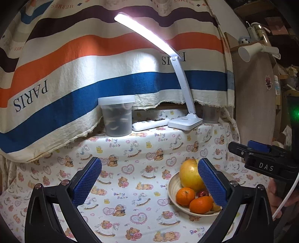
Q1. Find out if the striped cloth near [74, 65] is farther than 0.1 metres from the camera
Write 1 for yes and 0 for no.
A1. 1

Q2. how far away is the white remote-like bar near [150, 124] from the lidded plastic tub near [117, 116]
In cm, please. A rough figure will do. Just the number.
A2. 12

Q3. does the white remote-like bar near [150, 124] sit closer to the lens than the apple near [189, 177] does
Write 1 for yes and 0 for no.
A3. 0

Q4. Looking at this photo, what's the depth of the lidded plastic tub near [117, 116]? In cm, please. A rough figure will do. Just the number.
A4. 29

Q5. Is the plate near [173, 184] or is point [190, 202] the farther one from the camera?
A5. plate near [173, 184]

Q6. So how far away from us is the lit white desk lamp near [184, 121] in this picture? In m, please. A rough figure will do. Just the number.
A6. 0.35

